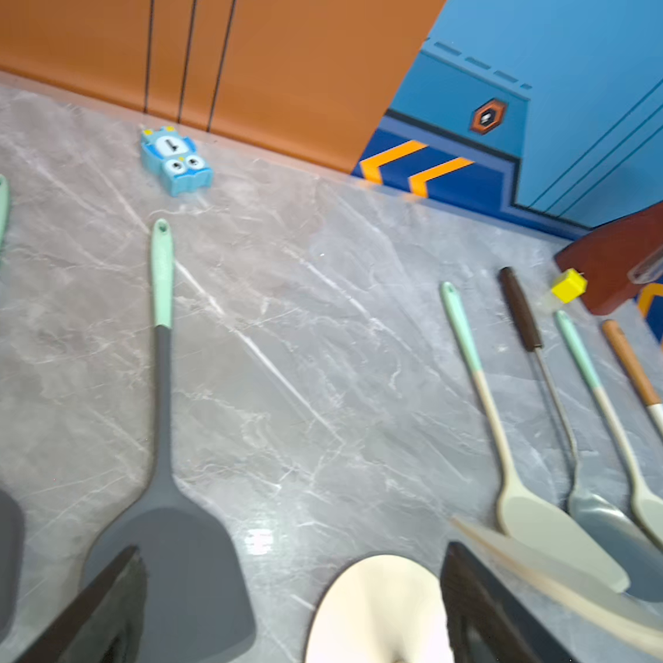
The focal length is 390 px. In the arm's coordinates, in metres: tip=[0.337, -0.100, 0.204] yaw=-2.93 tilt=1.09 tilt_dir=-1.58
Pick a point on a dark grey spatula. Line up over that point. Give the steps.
Dark grey spatula: pixel (184, 575)
Going straight down, the gripper lands at: (186, 594)
Error right in the image ≈ -0.001 m
Error up in the image ≈ 0.009 m
Image right, in the arm's axes = (cos(yaw), sin(yaw)) = (cos(-2.93), sin(-2.93)) = (-0.978, -0.210)
Image up, in the arm's axes = (-sin(yaw), cos(yaw)) = (0.210, -0.978)
Move = error right × image right + error up × image up = -0.001 × (-0.978, -0.210) + 0.009 × (0.210, -0.978) = (0.003, -0.009) m
Goal = tip + move = (0.337, -0.100) + (0.003, -0.009) = (0.340, -0.109) m
Length of the move = √(0.003² + (-0.009)²) = 0.009 m
Lined up before the move (within 0.02 m)? 0.009 < 0.02, so yes
